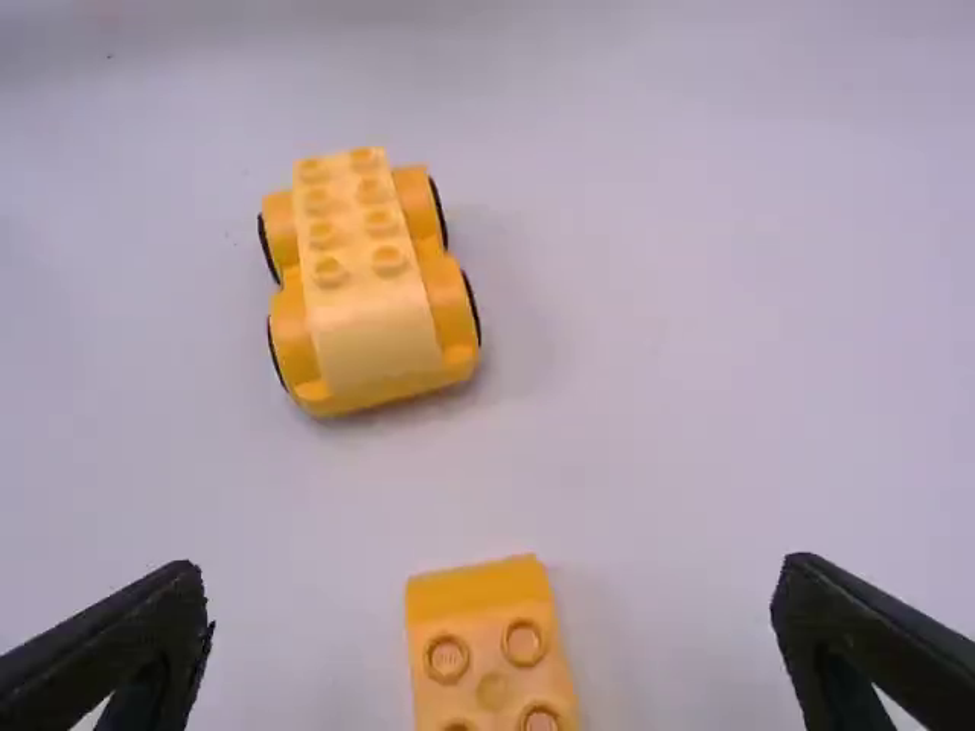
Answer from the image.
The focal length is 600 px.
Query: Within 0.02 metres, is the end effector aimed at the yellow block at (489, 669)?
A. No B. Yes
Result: A
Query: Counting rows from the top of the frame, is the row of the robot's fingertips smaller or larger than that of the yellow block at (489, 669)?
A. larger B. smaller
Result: B
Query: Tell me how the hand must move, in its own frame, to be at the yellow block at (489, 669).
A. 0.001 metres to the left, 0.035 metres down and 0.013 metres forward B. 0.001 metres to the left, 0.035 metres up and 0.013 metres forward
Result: A
